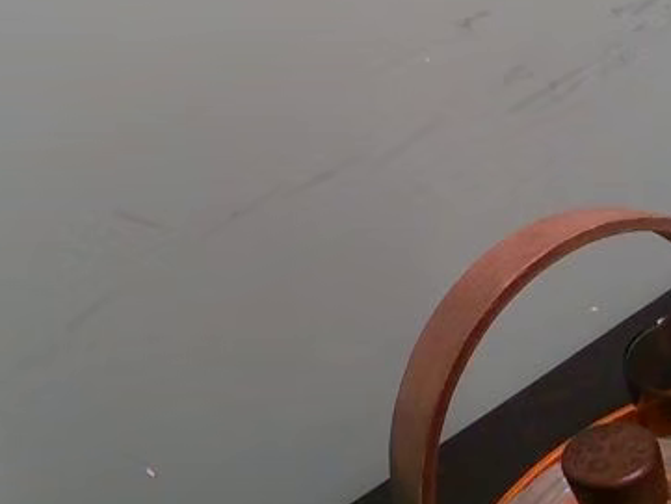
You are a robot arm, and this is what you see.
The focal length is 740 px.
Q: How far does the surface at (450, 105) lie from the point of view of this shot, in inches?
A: Maybe 15.2 in.
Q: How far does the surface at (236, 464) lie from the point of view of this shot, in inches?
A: Maybe 15.5 in.
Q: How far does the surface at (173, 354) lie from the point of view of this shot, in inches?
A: Maybe 14.5 in.
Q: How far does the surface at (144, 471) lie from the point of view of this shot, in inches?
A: Maybe 14.8 in.
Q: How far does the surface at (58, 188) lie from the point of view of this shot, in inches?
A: Maybe 13.1 in.
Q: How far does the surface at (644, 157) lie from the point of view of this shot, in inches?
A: Maybe 17.3 in.
